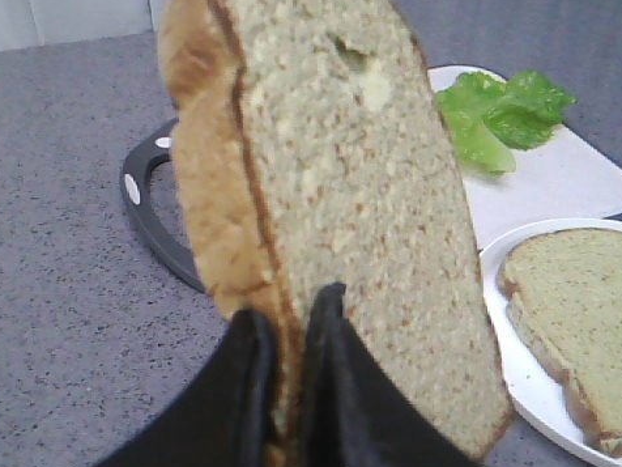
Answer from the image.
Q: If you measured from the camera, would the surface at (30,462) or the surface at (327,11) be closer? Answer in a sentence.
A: The nearer one is the surface at (327,11).
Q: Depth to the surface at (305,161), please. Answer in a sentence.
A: I'd estimate 13.0 centimeters.
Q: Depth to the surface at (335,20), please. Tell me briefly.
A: 15.0 centimeters, roughly.
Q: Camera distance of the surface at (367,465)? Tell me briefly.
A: About 7.1 centimeters from the camera.
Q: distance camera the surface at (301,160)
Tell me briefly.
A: Around 12.9 centimeters.
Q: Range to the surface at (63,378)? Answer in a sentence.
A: The surface at (63,378) sits about 34.5 centimeters away.
